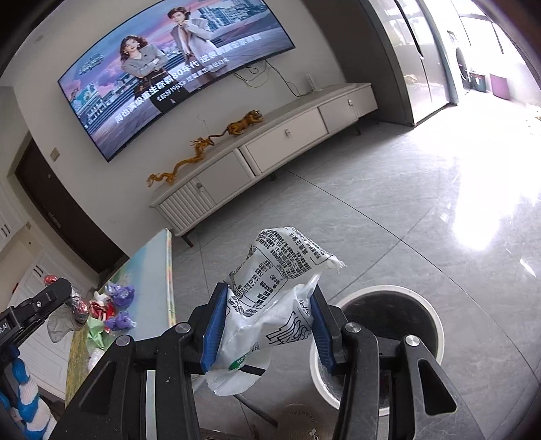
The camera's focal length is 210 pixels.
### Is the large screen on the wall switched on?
Yes, the screen is showing a picture.

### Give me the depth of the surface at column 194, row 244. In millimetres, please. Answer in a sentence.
Seen from the camera, the surface at column 194, row 244 lies at a depth of 1354 millimeters.

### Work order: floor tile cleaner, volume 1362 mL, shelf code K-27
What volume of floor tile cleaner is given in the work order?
The work order gives a volume of 1362 mL.

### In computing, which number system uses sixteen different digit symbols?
The hexadecimal system uses sixteen digit symbols.

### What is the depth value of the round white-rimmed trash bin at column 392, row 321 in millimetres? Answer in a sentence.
The round white-rimmed trash bin at column 392, row 321 lies at roughly 374 millimeters from the camera.

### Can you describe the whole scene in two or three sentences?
The view is tilted and shows a bright room with a grey tiled floor, a long low cabinet and a large screen on the wall. In the foreground, a dark gripper holds a crumpled white plastic bag with black print next to a round bin. On the left, a table has colourful crumpled items on it, and another gripper reaches in from the edge.

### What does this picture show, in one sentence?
It shows a gripper holding a crumpled printed plastic bag beside a round bin in a tiled living space.

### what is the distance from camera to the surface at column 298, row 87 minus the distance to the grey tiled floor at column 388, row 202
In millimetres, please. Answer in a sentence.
Measured from the camera, the surface at column 298, row 87 sits behind the grey tiled floor at column 388, row 202 by 485 millimeters.

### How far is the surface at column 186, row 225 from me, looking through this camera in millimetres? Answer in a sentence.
The estimated depth of the surface at column 186, row 225 from the camera is 1256 millimeters.

